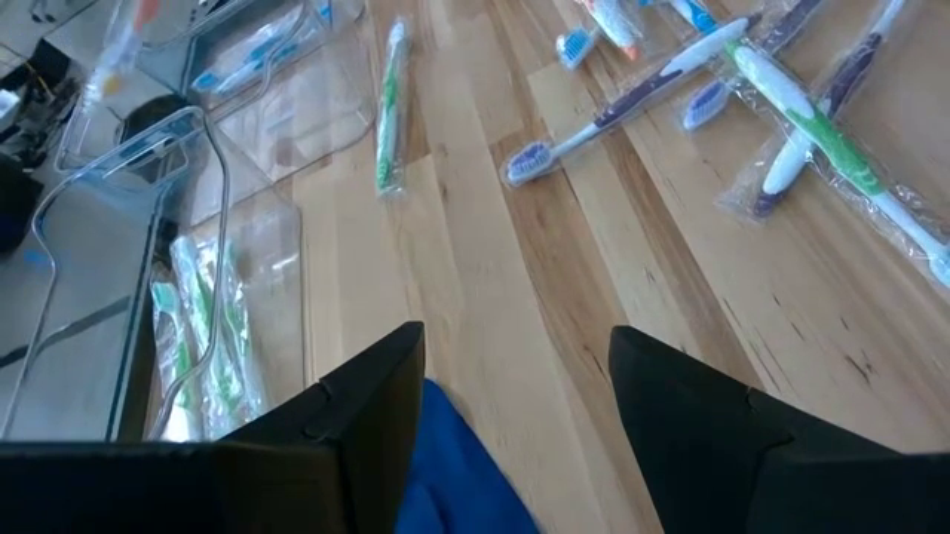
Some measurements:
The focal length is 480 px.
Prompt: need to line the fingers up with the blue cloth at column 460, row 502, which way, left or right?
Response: left

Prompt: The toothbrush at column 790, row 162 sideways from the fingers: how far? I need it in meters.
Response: right by 0.15 m

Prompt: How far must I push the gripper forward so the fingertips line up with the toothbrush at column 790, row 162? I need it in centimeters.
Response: about 15 cm

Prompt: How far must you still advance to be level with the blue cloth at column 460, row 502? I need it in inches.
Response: about 4 in

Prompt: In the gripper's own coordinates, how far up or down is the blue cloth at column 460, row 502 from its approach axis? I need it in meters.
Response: down by 0.14 m

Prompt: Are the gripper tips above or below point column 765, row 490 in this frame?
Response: above

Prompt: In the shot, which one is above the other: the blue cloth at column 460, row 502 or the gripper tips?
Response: the gripper tips

